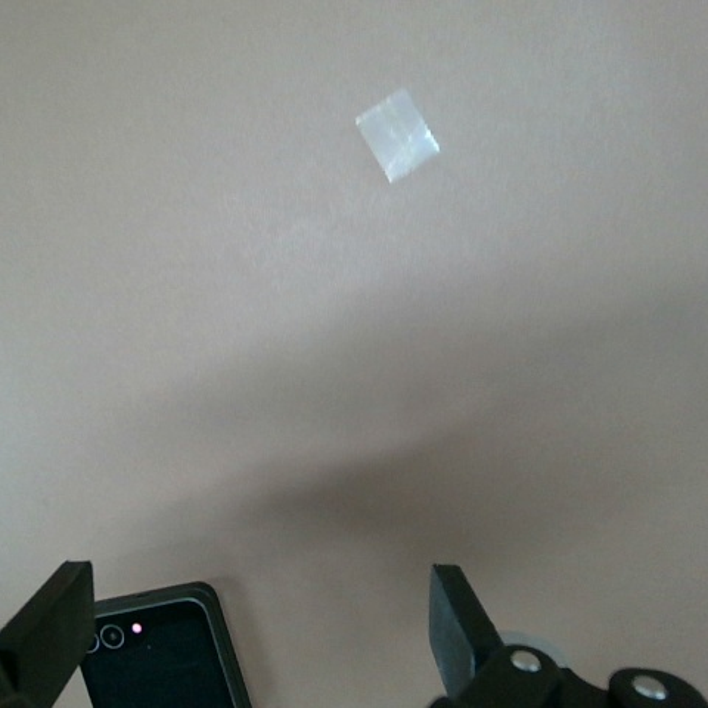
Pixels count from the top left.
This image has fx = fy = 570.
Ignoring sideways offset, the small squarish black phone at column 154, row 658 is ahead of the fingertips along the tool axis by 9.8 cm.
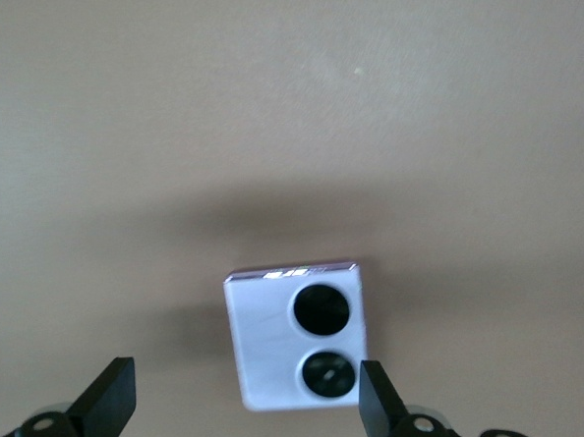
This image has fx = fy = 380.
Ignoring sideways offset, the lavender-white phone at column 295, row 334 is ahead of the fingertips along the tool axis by 4.7 cm.
